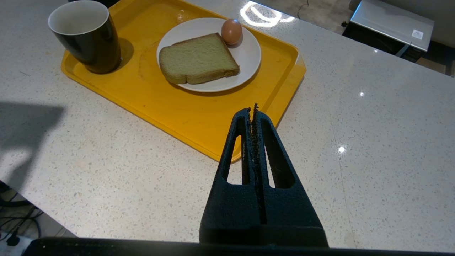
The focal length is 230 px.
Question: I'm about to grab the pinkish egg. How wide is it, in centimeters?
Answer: 4.2 centimetres

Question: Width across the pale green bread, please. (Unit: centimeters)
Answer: 13.5 centimetres

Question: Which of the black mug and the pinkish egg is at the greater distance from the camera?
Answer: The pinkish egg

